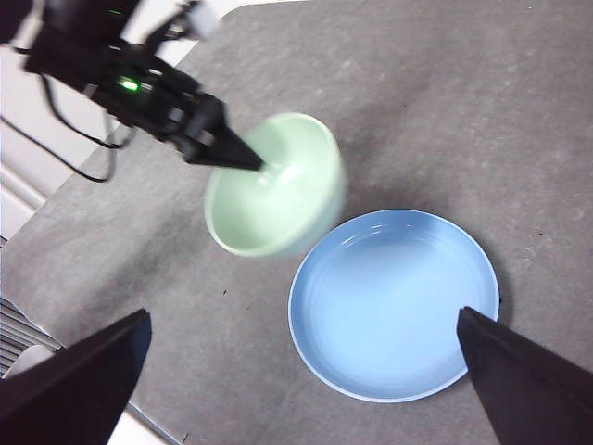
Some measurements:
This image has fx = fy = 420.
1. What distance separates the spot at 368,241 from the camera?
The spot at 368,241 is at a depth of 46.1 cm.
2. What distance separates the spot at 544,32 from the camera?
The spot at 544,32 is at a depth of 56.7 cm.
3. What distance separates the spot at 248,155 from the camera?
The spot at 248,155 is at a depth of 40.9 cm.
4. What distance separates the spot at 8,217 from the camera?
The spot at 8,217 is at a depth of 138.2 cm.
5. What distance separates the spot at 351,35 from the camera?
The spot at 351,35 is at a depth of 73.7 cm.
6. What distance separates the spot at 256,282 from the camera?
The spot at 256,282 is at a depth of 49.4 cm.
